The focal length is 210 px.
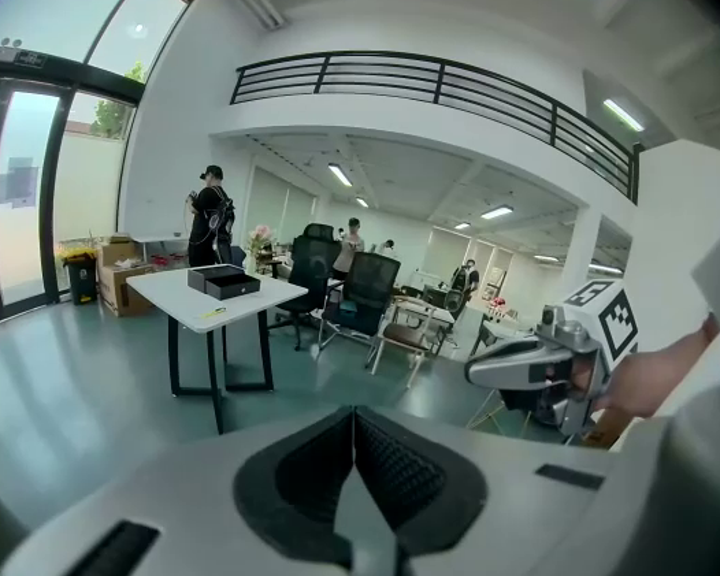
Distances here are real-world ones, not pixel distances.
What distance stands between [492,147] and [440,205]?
2930 mm

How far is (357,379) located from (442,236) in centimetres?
454.1

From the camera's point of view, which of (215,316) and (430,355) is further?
(430,355)

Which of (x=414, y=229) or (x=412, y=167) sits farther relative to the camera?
(x=414, y=229)

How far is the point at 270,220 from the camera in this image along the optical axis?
16.205 ft

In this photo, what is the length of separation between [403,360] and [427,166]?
3196mm

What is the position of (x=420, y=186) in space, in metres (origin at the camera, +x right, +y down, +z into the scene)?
(1.374, -2.303, 4.386)

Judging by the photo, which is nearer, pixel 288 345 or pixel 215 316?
pixel 215 316

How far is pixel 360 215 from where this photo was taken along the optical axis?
530.8cm

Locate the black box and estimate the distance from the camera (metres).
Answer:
(225, 279), 0.880 metres

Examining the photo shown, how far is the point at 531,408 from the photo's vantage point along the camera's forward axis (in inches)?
6.42

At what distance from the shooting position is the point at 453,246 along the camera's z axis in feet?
16.548

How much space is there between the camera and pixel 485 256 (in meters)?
4.902

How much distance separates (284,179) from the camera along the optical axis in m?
4.867

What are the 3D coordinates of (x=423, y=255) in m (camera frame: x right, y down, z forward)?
(1.597, -0.838, 5.084)

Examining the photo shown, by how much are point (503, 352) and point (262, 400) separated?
1.418 meters

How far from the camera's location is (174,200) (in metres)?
2.288

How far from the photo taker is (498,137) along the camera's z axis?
181.8 cm
